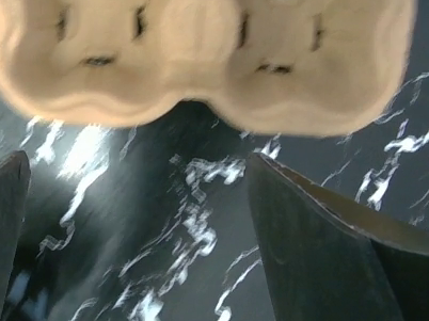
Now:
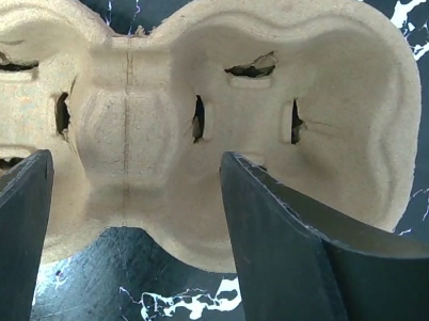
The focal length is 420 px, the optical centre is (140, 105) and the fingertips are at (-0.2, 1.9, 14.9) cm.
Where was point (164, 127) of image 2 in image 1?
[226, 25]
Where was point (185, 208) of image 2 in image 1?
[236, 89]
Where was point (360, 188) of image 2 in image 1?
[364, 76]
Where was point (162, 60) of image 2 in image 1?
out of view
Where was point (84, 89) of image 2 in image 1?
out of view
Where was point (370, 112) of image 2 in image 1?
[375, 18]
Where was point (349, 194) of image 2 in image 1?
[356, 81]
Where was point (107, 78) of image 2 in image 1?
out of view
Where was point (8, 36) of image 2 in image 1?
out of view
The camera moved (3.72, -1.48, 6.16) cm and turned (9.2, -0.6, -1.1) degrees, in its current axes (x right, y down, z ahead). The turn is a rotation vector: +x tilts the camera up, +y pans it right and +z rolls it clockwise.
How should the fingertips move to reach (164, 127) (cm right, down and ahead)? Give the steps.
In image 1: (226, 25)
Lens distortion: small
Without the rotation = (226, 25) rotated by (-9.2, 0.6, 1.1) degrees = (230, 95)
Shift in x = 230 - 164 = 66 px
Pixels from centre = 230 - 140 = 90 px
Depth = (focal length * move right - pixels from centre * move ahead) / shift = (420 * 3.72 - 90 * 6.16) / 66 = (1562.4 - 554.4) / 66 = 1008 / 66 = 15.3 cm
Right of the camera = (x - centre x) * depth / focal length = (164 - 140) * 15.3 / 420 = 0.9 cm
Down from the camera = (y - centre y) * depth / focal length = (127 - 105) * 15.3 / 420 = 0.8 cm
Offset = (right, down, depth) - fingertips = (0.9, 0.8, 15.3) - (-0.2, 1.9, 14.9) = (1.1, -1.1, 0.4) cm
Would closing now pinch that exact spot? maybe
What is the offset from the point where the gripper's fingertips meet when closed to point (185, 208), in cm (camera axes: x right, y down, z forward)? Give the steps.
In image 1: (236, 89)
Lens distortion: small
Without the rotation = (236, 89) rotated by (-9.2, 0.6, 1.1) degrees = (241, 159)
Shift in x = 241 - 185 = 56 px
Pixels from centre = 241 - 140 = 101 px
Depth = (focal length * move right - pixels from centre * move ahead) / shift = (420 * 3.72 - 101 * 6.16) / 56 = (1562.4 - 622.16) / 56 = 940.24 / 56 = 16.8 cm
Right of the camera = (x - centre x) * depth / focal length = (185 - 140) * 16.8 / 420 = 1.8 cm
Down from the camera = (y - centre y) * depth / focal length = (208 - 105) * 16.8 / 420 = 4.1 cm
Offset = (right, down, depth) - fingertips = (1.8, 4.1, 16.8) - (-0.2, 1.9, 14.9) = (2.0, 2.2, 1.9) cm
Would closing now pinch that exact spot? no
